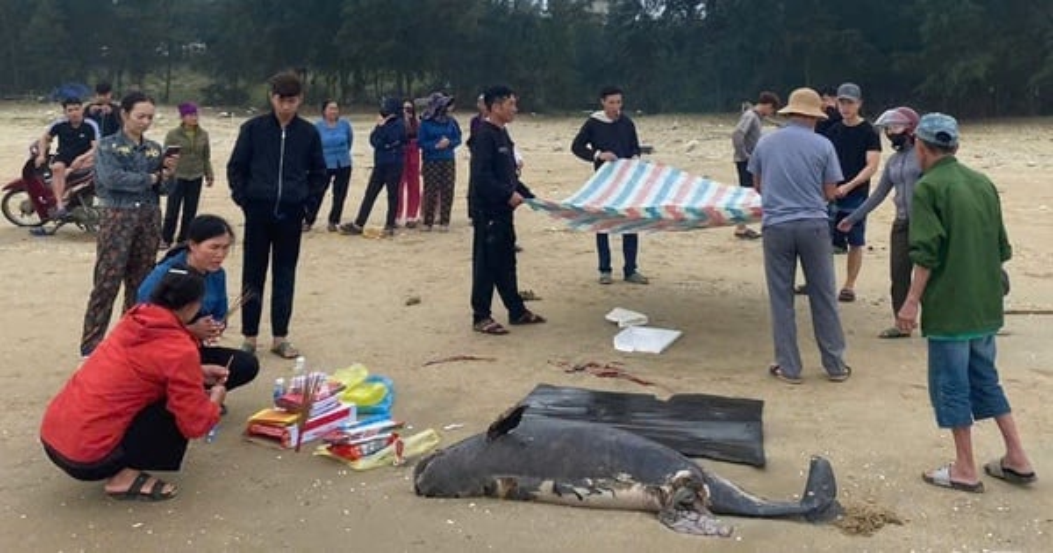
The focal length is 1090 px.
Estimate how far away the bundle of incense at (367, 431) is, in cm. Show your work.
Edge pixels: (323, 439), (402, 423)
Physical span ≈ 35.6 cm
Span in pixels = sqrt((402 - 323)^2 + (439 - 423)^2) = 81 px
Depth = focal length * physical span / span in pixels = 1090 * 35.6 / 81 = 479.1 cm
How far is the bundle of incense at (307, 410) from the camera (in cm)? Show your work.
Edge pixels: (314, 371), (298, 451)
Physical span ≈ 36.5 cm
Span in pixels = sqrt((314 - 298)^2 + (451 - 371)^2) = 82 px
Depth = focal length * physical span / span in pixels = 1090 * 36.5 / 82 = 485.2 cm
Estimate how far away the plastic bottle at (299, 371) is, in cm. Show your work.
Edge pixels: (301, 355), (296, 392)
Physical span ≈ 17.5 cm
Span in pixels = sqrt((301 - 296)^2 + (392 - 355)^2) = 37 px
Depth = focal length * physical span / span in pixels = 1090 * 17.5 / 37 = 515.5 cm
